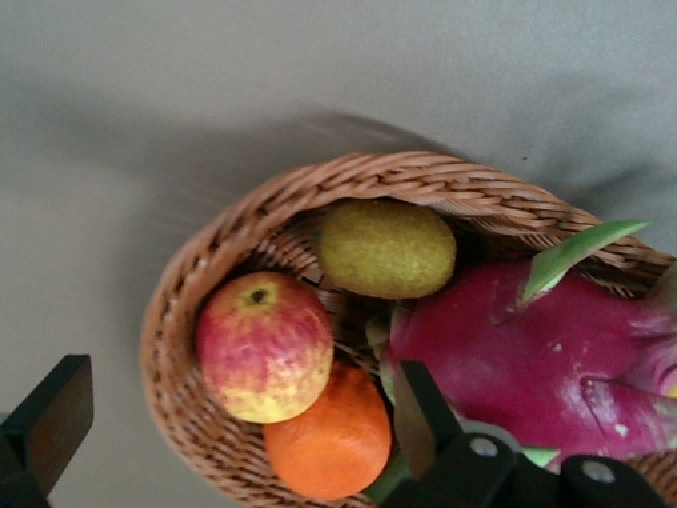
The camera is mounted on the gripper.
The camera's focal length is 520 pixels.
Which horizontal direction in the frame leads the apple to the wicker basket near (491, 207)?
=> right
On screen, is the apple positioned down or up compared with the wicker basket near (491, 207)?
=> down
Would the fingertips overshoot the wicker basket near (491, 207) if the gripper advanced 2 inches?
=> no
